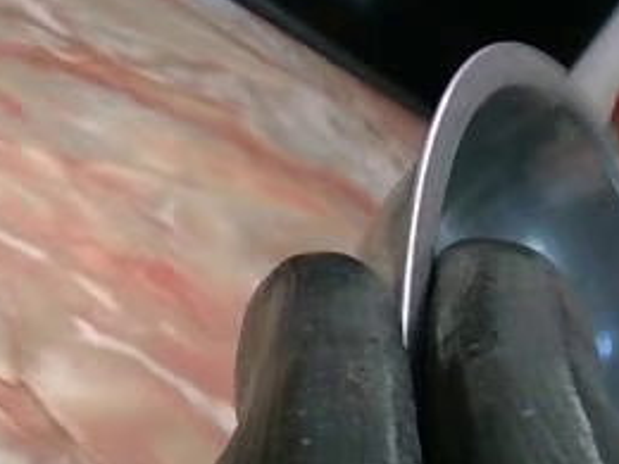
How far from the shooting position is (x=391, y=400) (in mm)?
70

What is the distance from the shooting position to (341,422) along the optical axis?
0.07 meters

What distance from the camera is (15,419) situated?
0.28 metres

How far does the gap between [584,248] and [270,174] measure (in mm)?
388

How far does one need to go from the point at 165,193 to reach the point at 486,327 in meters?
0.40

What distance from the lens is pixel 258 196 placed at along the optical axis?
1.764 feet

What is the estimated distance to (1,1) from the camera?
568mm

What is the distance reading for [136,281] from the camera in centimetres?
38.7

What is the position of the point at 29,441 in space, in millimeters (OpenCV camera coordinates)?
(-81, 61, 279)

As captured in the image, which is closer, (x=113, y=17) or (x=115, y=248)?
(x=115, y=248)

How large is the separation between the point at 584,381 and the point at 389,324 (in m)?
0.02

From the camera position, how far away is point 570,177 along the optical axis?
0.632ft

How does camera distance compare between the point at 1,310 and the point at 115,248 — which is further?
the point at 115,248

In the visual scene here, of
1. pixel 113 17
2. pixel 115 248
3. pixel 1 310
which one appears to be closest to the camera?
pixel 1 310

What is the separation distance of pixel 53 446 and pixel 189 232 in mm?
183

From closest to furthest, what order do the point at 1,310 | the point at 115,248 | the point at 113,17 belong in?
the point at 1,310 < the point at 115,248 < the point at 113,17

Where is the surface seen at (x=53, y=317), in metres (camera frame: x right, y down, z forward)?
(-0.088, 0.030, 0.336)

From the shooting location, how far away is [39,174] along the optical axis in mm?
416

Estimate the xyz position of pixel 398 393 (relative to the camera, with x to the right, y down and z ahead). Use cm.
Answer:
(0.7, 1.2, 7.2)

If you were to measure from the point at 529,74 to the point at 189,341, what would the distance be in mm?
241

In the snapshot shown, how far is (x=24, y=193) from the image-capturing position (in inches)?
15.48

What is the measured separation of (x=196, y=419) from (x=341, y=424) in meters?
0.28
